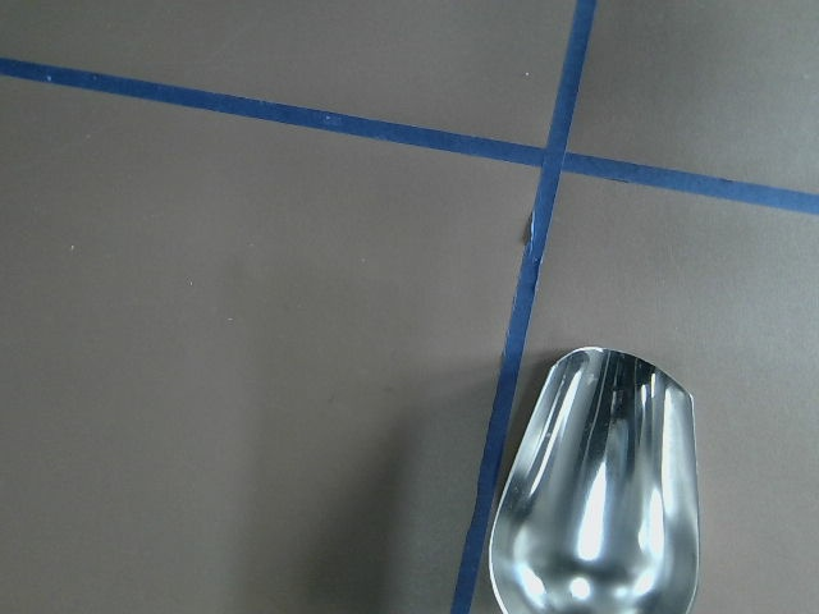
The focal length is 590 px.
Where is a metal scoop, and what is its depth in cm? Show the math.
Location: (595, 531)
Endpoints: (508, 480), (695, 480)
Apparent size = 695 - 508 = 187 px
Physical size: about 9.1 cm
Depth = focal length * physical size / apparent size = 590 * 9.1 / 187 = 28.7 cm
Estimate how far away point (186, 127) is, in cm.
32.9
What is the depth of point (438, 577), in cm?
32.6
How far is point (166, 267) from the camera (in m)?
0.33
